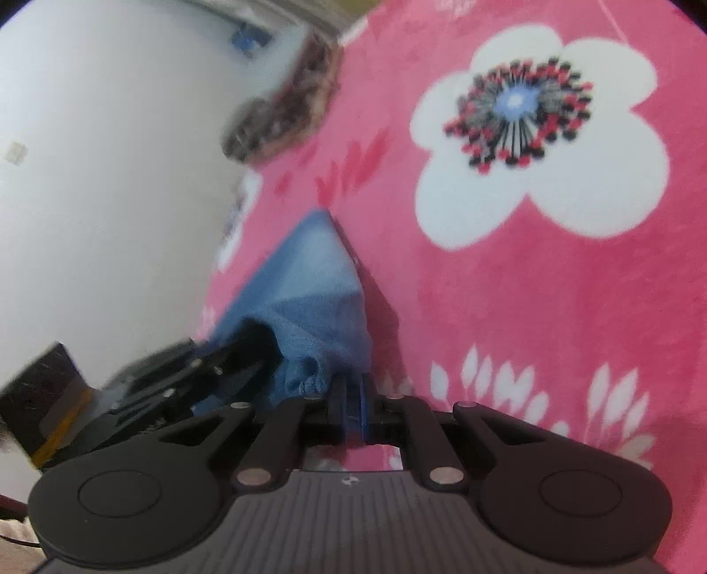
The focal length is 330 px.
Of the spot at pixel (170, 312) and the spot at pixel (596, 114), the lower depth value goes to the spot at pixel (596, 114).
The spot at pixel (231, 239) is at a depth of 23.9 in.
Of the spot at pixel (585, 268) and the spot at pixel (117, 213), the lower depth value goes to the spot at pixel (585, 268).
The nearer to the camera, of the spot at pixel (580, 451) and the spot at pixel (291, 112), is the spot at pixel (580, 451).
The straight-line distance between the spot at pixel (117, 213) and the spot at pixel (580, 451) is 57.2 in.
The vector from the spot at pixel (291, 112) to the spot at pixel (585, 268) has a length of 19.3 in.
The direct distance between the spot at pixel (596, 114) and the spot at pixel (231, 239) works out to 23.9 in.
